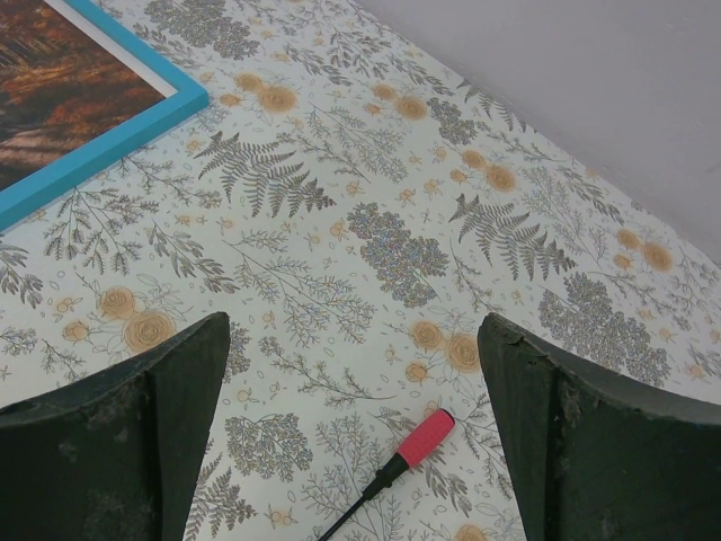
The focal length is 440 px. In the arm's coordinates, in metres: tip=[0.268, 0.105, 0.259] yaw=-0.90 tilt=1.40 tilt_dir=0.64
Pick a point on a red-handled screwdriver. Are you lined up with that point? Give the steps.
Red-handled screwdriver: pixel (434, 428)
Going straight down, the gripper lands at: (291, 439)
Error right in the picture ~ 0.117 m
Error up in the picture ~ 0.008 m
Picture right, in the arm's axes = (cos(yaw), sin(yaw)) = (cos(-0.90), sin(-0.90)) = (0.622, -0.783)
Picture up, in the arm's axes = (-sin(yaw), cos(yaw)) = (0.783, 0.622)
Move = error right * picture right + error up * picture up = 0.117 * (0.622, -0.783) + 0.008 * (0.783, 0.622) = (0.079, -0.087) m
Target = tip + move = (0.268, 0.105) + (0.079, -0.087) = (0.347, 0.018) m
Distance to move = sqrt(0.079**2 + (-0.087)**2) = 0.118 m
Lined up (within 0.02 m)? 0.118 >= 0.02, so no
